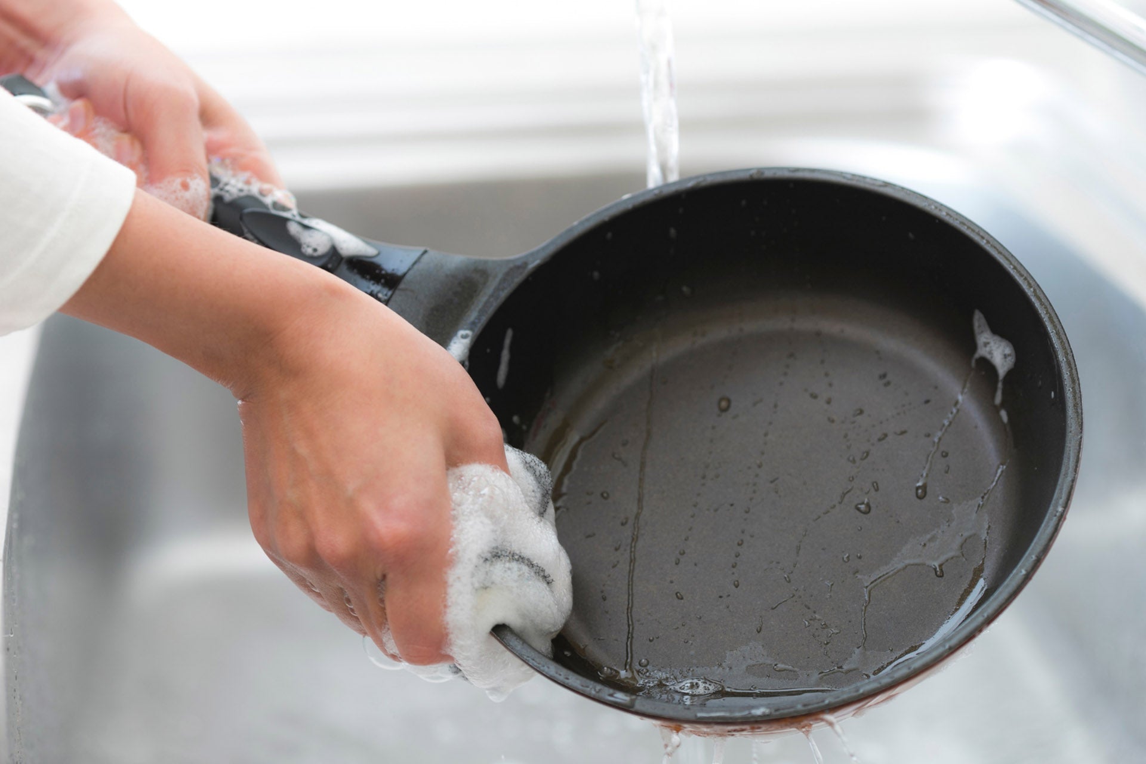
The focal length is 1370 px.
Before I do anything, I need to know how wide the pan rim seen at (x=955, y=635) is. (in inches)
roughly 6.9 in

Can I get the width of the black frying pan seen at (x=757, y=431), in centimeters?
Close to 20.6 cm.

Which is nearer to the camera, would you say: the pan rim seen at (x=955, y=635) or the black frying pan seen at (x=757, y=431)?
the pan rim

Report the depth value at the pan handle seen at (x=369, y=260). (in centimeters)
I'd say 48.3 cm.

